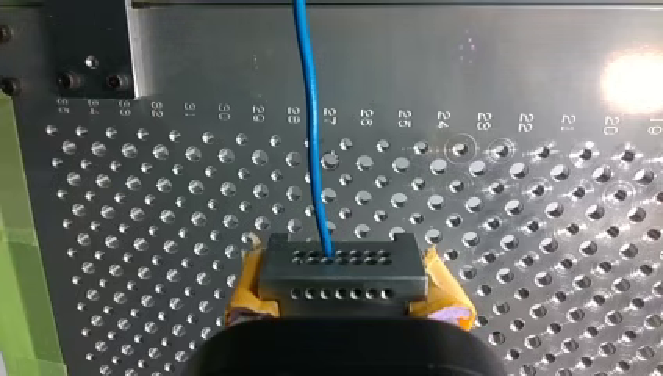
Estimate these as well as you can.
I'm checking: pixel x=38, y=57 further than 40 cm from the camera? Reply YES or NO. NO.
camera to pixel x=129, y=265 distance pls 31 cm.
Estimate the distance from the camera to pixel x=60, y=138. 29 cm.
Say the depth of pixel x=283, y=210. 28 cm.
